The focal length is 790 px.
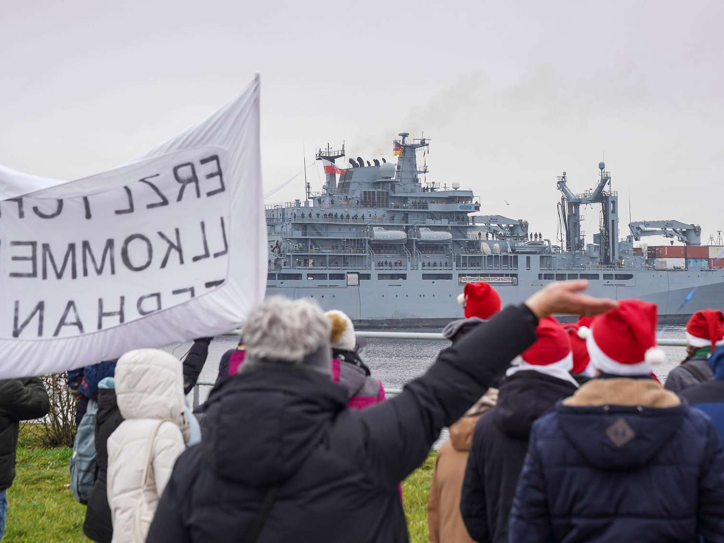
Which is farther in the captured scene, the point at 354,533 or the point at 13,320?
the point at 13,320

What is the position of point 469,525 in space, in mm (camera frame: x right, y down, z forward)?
(402, 949, 2948)

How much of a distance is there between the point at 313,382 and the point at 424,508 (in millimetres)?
4311

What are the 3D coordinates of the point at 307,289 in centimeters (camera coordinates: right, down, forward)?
(-361, 123, 5340)

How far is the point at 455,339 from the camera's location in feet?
11.2

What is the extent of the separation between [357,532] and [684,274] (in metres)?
58.4

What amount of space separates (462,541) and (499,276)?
53.7 metres

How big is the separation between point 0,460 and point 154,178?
191 centimetres

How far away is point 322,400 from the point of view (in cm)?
184

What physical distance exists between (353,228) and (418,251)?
16.5 feet

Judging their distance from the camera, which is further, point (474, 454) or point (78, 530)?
point (78, 530)

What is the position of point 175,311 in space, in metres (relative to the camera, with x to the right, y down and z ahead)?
(-0.85, 0.18, 3.66)

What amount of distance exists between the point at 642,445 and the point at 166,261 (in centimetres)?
240

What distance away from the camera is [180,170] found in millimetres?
3796

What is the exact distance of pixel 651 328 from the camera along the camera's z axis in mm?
2169

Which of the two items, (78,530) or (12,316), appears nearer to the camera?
(12,316)

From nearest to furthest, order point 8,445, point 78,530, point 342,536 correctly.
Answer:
point 342,536 < point 8,445 < point 78,530

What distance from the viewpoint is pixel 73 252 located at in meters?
3.82

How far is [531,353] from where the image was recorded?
2747 mm

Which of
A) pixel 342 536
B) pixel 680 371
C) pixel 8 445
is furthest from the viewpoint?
pixel 8 445

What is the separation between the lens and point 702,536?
2.24 meters

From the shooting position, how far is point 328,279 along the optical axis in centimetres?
5313

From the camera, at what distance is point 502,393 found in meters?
2.81
